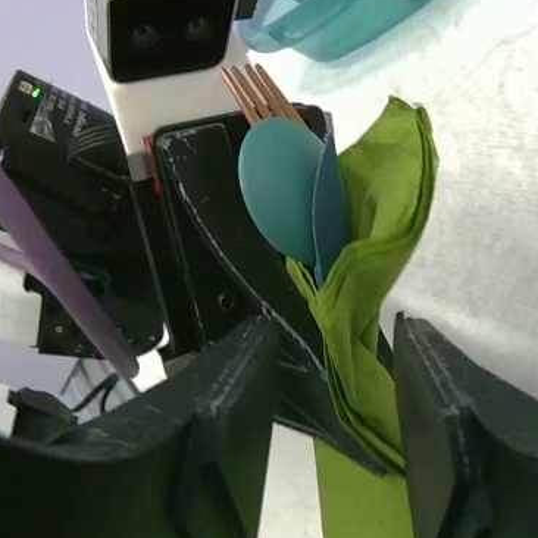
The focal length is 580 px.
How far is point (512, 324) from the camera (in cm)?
31.5
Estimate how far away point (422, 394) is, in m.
0.103
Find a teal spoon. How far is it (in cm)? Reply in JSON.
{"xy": [278, 155], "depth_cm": 16.4}
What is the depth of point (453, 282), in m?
0.357
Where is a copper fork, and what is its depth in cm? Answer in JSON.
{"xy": [256, 91], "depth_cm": 19.4}
